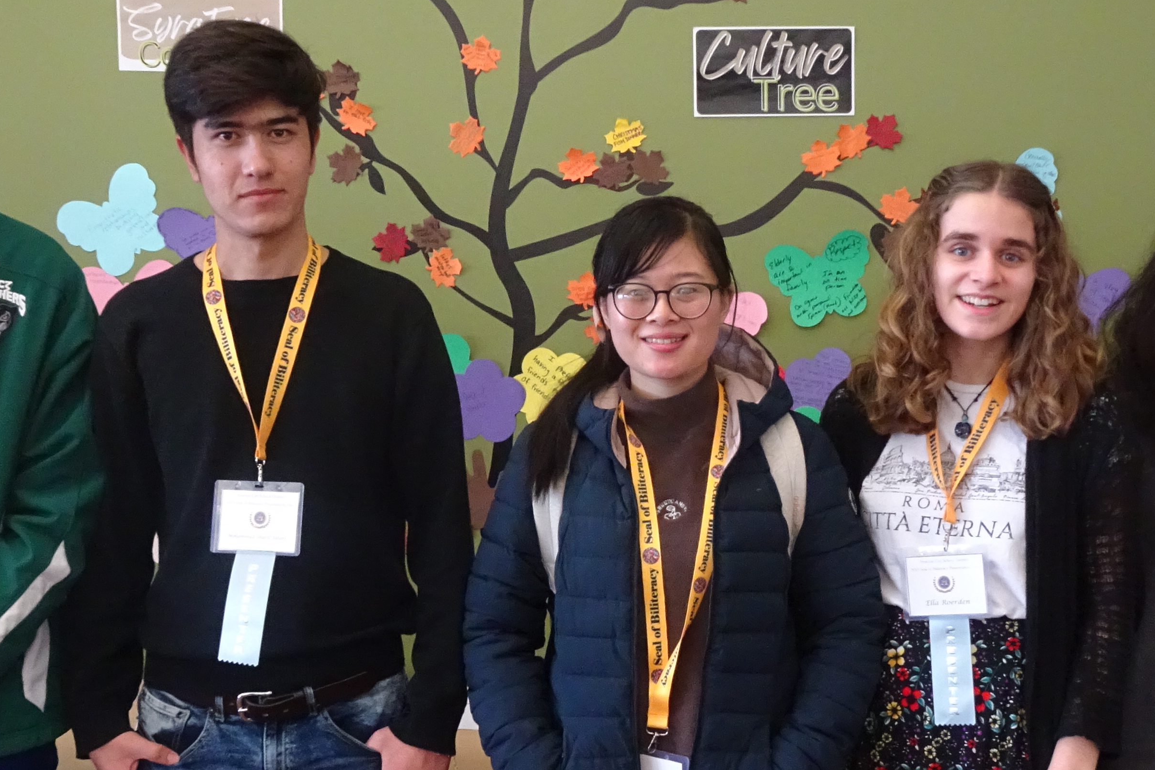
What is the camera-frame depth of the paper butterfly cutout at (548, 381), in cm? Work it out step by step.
Opposite edges: (578, 354), (522, 419)
Real size across the line of sight ≈ 17.6 cm
Size in the image = √((578 − 522)² + (419 − 354)²) = 86 px
Focal length ≈ 1260 px
Distance from the camera = focal length × real size / size in the image = 1260 × 17.6 / 86 = 257.9 cm
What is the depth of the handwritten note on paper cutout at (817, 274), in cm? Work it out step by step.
Opposite edges: (764, 258), (868, 258)
Real size across the line of sight ≈ 21.1 cm
Size in the image = 868 − 764 = 104 px
Distance from the camera = focal length × real size / size in the image = 1260 × 21.1 / 104 = 255.6 cm
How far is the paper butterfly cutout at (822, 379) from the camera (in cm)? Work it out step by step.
Opposite edges: (839, 348), (799, 411)
Real size across the line of sight ≈ 15.5 cm
Size in the image = √((839 − 799)² + (411 − 348)²) = 75 px
Distance from the camera = focal length × real size / size in the image = 1260 × 15.5 / 75 = 260.4 cm
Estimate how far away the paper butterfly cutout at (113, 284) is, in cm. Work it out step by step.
Opposite edges: (98, 310), (174, 260)
Real size across the line of sight ≈ 18.4 cm
Size in the image = √((174 − 98)² + (310 − 260)²) = 91 px
Distance from the camera = focal length × real size / size in the image = 1260 × 18.4 / 91 = 254.8 cm
